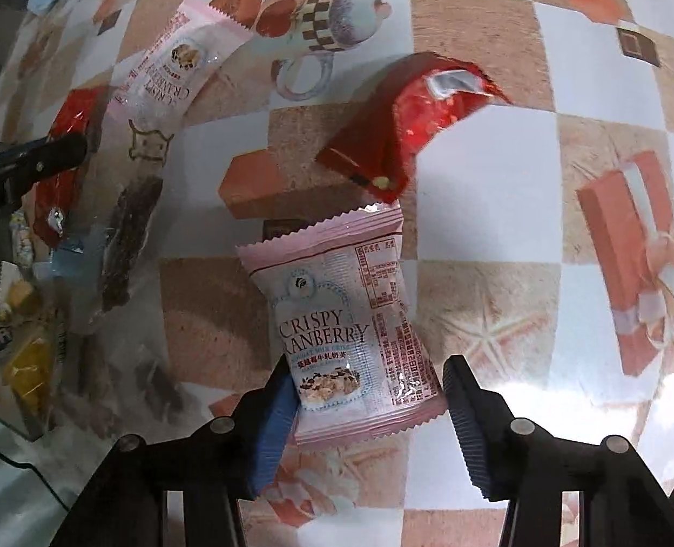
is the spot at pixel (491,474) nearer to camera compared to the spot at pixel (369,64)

yep

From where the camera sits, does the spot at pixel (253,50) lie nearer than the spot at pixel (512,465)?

nope

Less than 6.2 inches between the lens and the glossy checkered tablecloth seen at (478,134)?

yep

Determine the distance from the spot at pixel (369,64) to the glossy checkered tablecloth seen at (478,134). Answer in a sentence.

They're about 1.8 inches apart.

